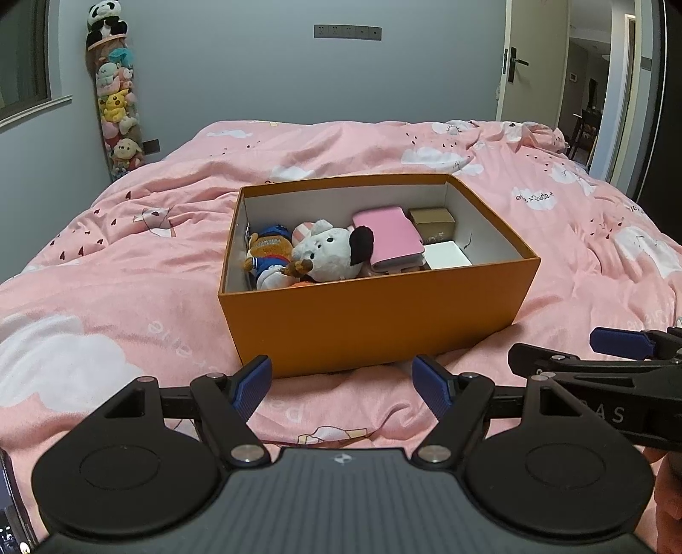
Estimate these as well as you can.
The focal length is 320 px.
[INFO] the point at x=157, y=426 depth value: 0.061 meters
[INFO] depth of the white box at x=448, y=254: 0.413 meters
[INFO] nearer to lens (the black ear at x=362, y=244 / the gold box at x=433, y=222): The black ear
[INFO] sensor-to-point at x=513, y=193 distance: 0.654 meters
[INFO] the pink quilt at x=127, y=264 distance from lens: 0.361 meters
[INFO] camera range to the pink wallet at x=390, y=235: 0.400 meters
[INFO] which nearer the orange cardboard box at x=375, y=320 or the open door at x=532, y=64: The orange cardboard box
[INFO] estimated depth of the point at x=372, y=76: 1.699 meters
